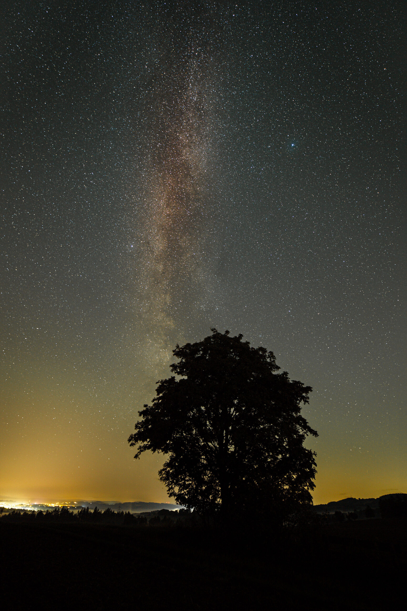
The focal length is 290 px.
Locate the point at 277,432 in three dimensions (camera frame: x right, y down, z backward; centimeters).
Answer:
(371, 632, -1472)

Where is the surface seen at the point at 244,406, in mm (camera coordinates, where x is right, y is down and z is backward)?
(2301, 5606, -16453)

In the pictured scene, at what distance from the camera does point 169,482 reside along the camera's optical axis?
51.7 feet

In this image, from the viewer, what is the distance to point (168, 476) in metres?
15.7

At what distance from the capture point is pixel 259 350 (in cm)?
1930

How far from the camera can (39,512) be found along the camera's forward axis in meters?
56.9

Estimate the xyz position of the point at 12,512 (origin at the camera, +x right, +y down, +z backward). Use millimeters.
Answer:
(-32357, 35007, -50031)

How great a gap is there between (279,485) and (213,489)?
3568mm

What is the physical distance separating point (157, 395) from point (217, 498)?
6461mm

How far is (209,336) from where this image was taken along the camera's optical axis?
2030 cm

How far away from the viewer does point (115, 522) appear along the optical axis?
53.6m

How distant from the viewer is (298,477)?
1502cm

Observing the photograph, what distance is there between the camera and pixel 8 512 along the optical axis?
50250 mm

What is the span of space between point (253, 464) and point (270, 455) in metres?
1.00

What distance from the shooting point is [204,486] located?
15438mm
